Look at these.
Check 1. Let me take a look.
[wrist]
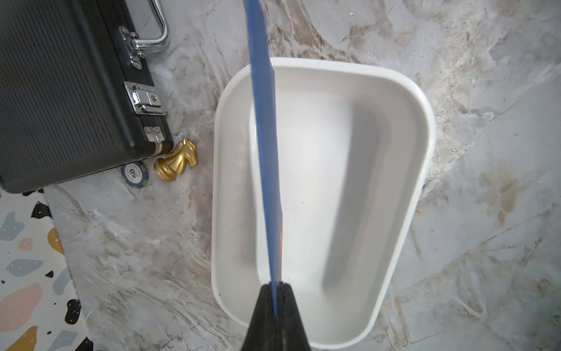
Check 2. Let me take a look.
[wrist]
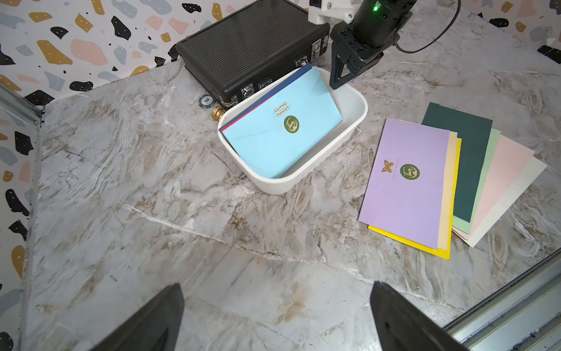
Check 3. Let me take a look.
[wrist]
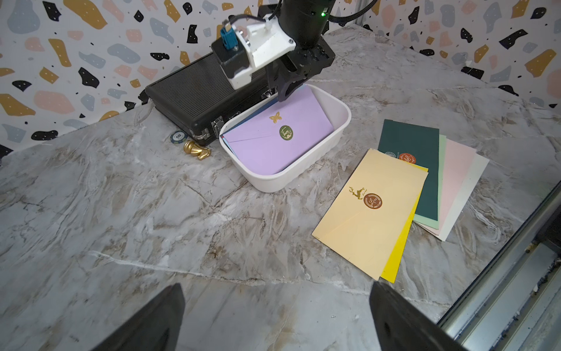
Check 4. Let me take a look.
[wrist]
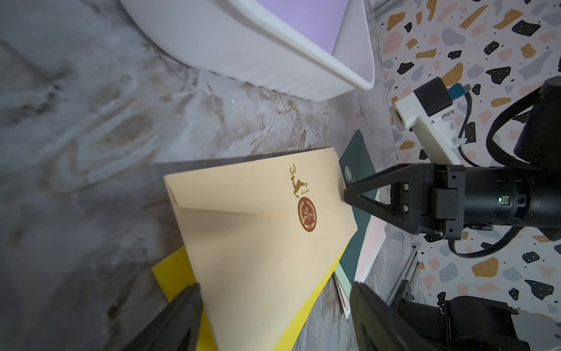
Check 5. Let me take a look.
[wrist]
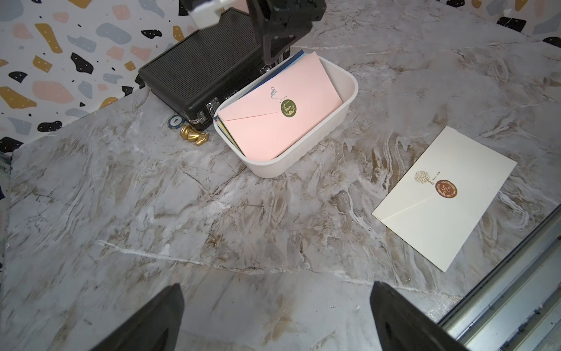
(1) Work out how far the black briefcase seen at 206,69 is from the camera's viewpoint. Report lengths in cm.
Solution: About 40.5 centimeters
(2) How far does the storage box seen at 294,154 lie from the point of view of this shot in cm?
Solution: About 31.8 centimeters
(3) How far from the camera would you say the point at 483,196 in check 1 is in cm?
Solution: About 20.0 centimeters
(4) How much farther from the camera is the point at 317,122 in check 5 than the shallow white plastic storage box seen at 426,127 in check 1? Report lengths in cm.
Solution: 23.5 centimeters
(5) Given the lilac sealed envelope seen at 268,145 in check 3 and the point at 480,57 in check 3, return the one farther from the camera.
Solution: The point at 480,57 in check 3
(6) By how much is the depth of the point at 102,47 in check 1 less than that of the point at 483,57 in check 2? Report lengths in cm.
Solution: 29.2 centimeters
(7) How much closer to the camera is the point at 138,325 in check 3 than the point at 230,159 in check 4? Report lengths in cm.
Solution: 6.9 centimeters
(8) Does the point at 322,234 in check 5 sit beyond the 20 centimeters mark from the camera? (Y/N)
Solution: Y
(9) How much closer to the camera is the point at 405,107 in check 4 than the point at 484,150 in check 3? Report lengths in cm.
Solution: 20.3 centimeters
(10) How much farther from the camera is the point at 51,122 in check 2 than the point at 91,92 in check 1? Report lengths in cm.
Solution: 25.6 centimeters
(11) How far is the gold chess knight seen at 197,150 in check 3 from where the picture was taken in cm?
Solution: About 40.6 centimeters
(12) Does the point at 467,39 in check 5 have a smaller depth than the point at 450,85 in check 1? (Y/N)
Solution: N
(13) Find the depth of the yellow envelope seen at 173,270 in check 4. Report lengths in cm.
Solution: About 10.1 centimeters
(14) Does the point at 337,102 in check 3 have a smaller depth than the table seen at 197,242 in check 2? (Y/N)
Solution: N
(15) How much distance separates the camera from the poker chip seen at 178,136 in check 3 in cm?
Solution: About 44.4 centimeters
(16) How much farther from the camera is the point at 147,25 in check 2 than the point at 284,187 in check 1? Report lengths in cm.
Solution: 22.5 centimeters
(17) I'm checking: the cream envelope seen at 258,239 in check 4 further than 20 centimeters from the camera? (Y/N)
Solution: N
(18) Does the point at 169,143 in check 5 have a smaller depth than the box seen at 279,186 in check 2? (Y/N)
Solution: N
